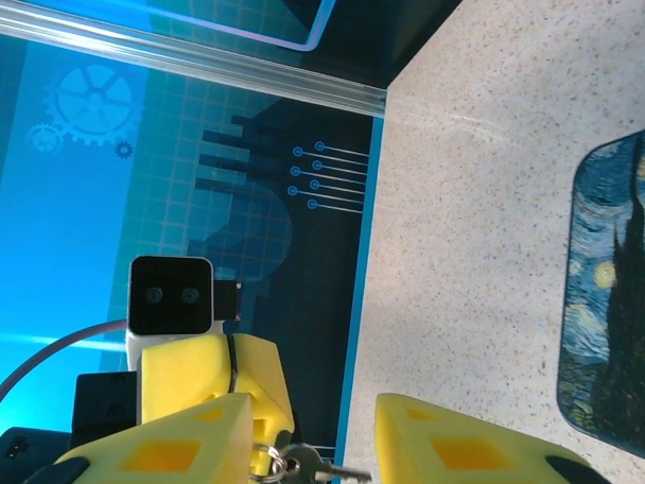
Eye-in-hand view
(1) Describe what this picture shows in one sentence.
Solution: Two yellow gripper fingers reach over a speckled pale surface with a Starry Night-style mat on the right, while a blue printed panel, a small two-lensed camera-like device and some metal keyring hardware are on the left.
(2) Is the point at (311, 467) on the gripper's line, within 2 centimetres?
Solution: No
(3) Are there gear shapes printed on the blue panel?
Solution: Yes, at the upper left.
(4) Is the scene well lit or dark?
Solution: Well lit, with some glare.
